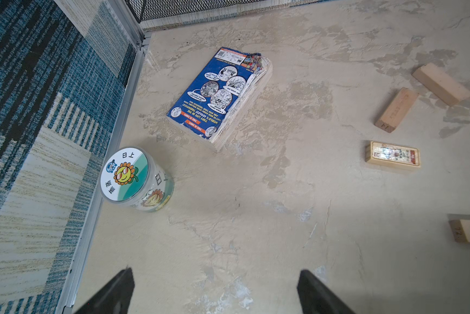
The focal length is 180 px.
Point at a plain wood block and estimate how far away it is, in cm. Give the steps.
Location: (400, 105)
Edge pixels: (382, 129), (412, 90)
Size in pixels = sqrt((412 - 382)^2 + (129 - 90)^2) = 49 px
Actual size: about 7.7 cm
Depth = focal length * actual size / size in pixels = 180 * 7.7 / 49 = 28.3 cm
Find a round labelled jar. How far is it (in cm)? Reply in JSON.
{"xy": [136, 182], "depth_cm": 25.4}
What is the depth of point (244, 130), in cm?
34.8
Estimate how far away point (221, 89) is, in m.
0.356
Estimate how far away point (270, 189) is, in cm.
29.8
